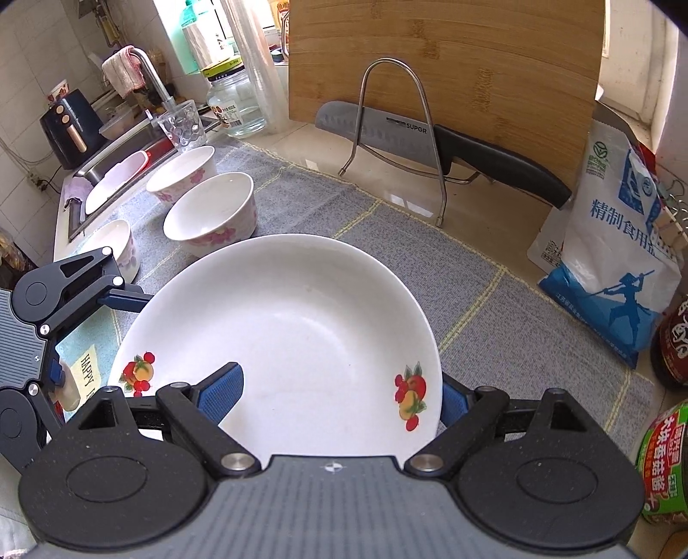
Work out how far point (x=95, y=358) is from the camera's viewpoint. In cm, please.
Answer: 29.3 cm
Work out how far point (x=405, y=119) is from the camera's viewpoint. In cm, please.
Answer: 26.3 cm
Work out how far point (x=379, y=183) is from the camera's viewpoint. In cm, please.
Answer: 34.7 cm
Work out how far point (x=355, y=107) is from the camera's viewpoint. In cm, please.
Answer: 29.8 cm
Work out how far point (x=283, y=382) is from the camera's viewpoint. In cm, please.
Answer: 15.3 cm
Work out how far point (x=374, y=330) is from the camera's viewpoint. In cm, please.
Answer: 14.5 cm
